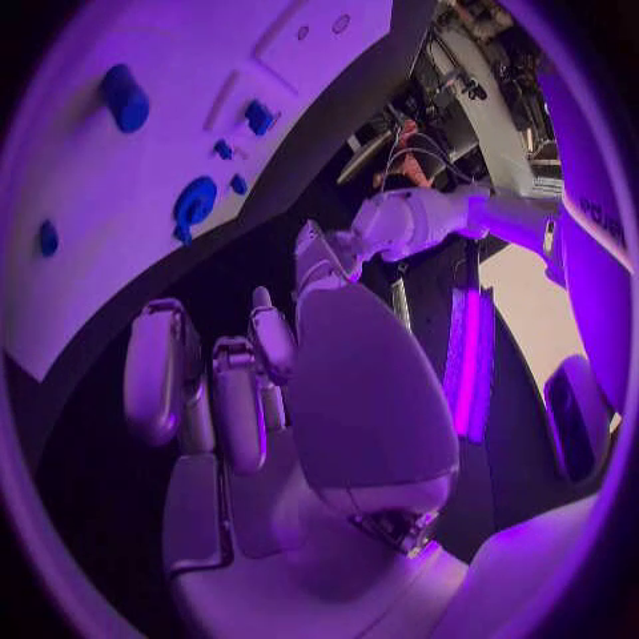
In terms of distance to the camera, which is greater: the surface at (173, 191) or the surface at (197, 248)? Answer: surface at (197, 248)
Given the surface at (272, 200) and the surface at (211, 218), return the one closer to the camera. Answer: surface at (211, 218)
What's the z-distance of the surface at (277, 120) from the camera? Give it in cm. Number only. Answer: 17.4
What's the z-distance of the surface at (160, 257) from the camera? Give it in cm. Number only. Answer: 19.0
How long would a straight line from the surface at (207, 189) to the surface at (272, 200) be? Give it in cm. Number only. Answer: 33.5
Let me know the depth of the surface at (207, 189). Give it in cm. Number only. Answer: 16.6
